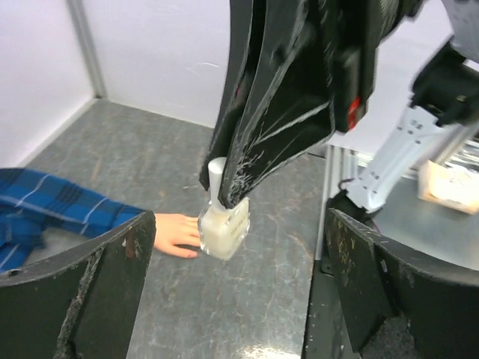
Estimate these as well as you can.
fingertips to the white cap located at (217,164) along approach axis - 3.0 centimetres
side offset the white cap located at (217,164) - left 1.3 centimetres
